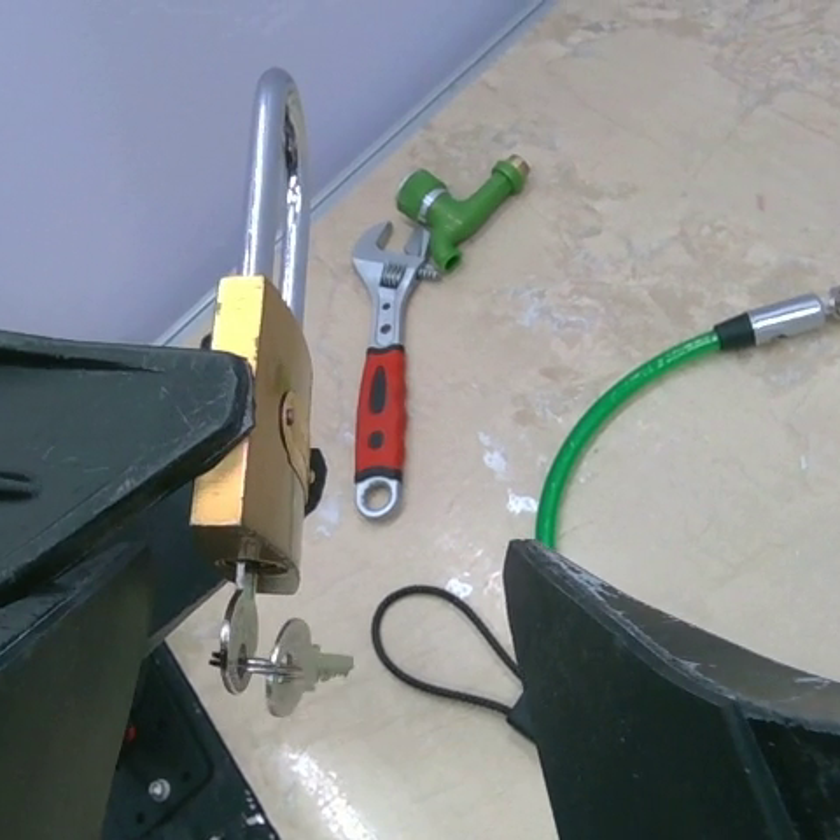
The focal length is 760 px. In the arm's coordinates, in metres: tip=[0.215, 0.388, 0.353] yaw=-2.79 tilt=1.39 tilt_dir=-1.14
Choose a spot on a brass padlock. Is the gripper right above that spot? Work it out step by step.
Brass padlock: at (256, 436)
Going straight down, the gripper lands at: (322, 564)
Error right in the image ≈ 0.005 m (as if seen from straight overhead; perspective puts the point's pixel left of the landing spot)
Error up in the image ≈ 0.007 m
Image right, in the arm's axes = (cos(yaw), sin(yaw)) = (cos(-2.79), sin(-2.79)) = (-0.939, -0.344)
Image up, in the arm's axes = (-sin(yaw), cos(yaw)) = (0.344, -0.939)
Move = error right × image right + error up × image up = 0.005 × (-0.939, -0.344) + 0.007 × (0.344, -0.939) = (-0.002, -0.008) m
Goal = tip + move = (0.215, 0.388) + (-0.002, -0.008) = (0.213, 0.380) m
Length of the move = √((-0.002)² + (-0.008)²) = 0.008 m
Lined up (within 0.02 m)? 0.008 < 0.02, so yes
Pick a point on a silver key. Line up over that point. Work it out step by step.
Silver key: at (240, 632)
Going straight down, the gripper lands at: (322, 564)
Error right in the image ≈ -0.011 m
Error up in the image ≈ -0.016 m
Image right, in the arm's axes = (cos(yaw), sin(yaw)) = (cos(-2.79), sin(-2.79)) = (-0.939, -0.344)
Image up, in the arm's axes = (-sin(yaw), cos(yaw)) = (0.344, -0.939)
Move = error right × image right + error up × image up = -0.011 × (-0.939, -0.344) + (-0.016) × (0.344, -0.939) = (0.005, 0.019) m
Goal = tip + move = (0.215, 0.388) + (0.005, 0.019) = (0.220, 0.407) m
Length of the move = √(0.005² + 0.019²) = 0.01965 m
Already lined up (within 0.02 m)? 0.01965 < 0.02, so yes
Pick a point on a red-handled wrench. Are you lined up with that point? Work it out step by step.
Red-handled wrench: at (380, 394)
Going straight down, the gripper lands at: (322, 564)
Error right in the image ≈ -0.089 m (as if seen from straight overhead; perspective puts the point's pixel right of the landing spot)
Error up in the image ≈ 0.256 m
Image right, in the arm's axes = (cos(yaw), sin(yaw)) = (cos(-2.79), sin(-2.79)) = (-0.939, -0.344)
Image up, in the arm's axes = (-sin(yaw), cos(yaw)) = (0.344, -0.939)
Move = error right × image right + error up × image up = -0.089 × (-0.939, -0.344) + 0.256 × (0.344, -0.939) = (0.172, -0.210) m
Goal = tip + move = (0.215, 0.388) + (0.172, -0.210) = (0.387, 0.178) m
Length of the move = √(0.172² + (-0.210)²) = 0.271 m
Lined up (within 0.02 m)? 0.271 ≥ 0.02, so no
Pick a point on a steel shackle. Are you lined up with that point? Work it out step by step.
Steel shackle: at (280, 175)
Going straight down, the gripper lands at: (322, 564)
Error right in the image ≈ 0.009 m (as if seen from straight overhead; perspective puts the point's pixel left of the landing spot)
Error up in the image ≈ 0.064 m
Image right, in the arm's axes = (cos(yaw), sin(yaw)) = (cos(-2.79), sin(-2.79)) = (-0.939, -0.344)
Image up, in the arm's axes = (-sin(yaw), cos(yaw)) = (0.344, -0.939)
Move = error right × image right + error up × image up = 0.009 × (-0.939, -0.344) + 0.064 × (0.344, -0.939) = (0.014, -0.063) m
Goal = tip + move = (0.215, 0.388) + (0.014, -0.063) = (0.229, 0.325) m
Length of the move = √(0.014² + (-0.063)²) = 0.065 m
Lined up (within 0.02 m)? 0.065 ≥ 0.02, so no
